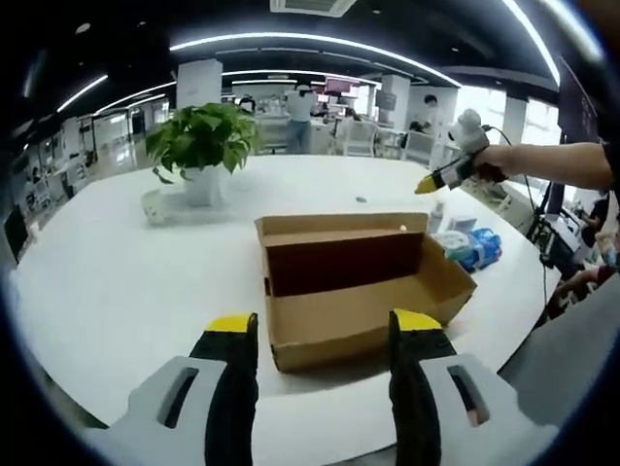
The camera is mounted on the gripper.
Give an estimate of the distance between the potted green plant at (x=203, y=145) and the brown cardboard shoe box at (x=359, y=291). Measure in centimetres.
48.4 cm
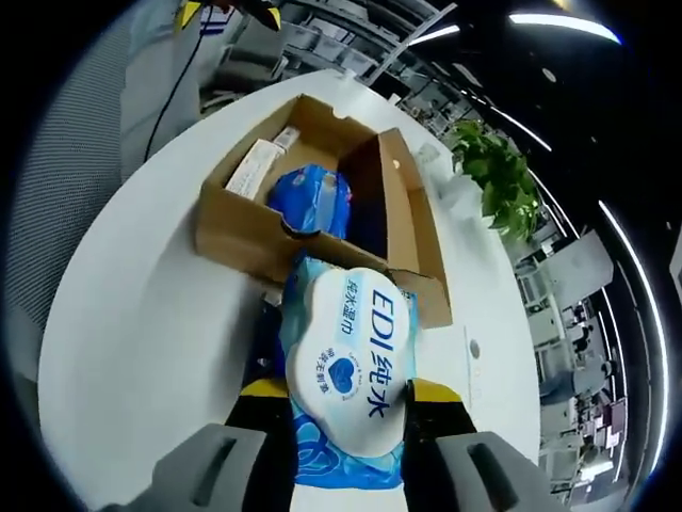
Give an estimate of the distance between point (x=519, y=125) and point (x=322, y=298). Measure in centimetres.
684.8 cm
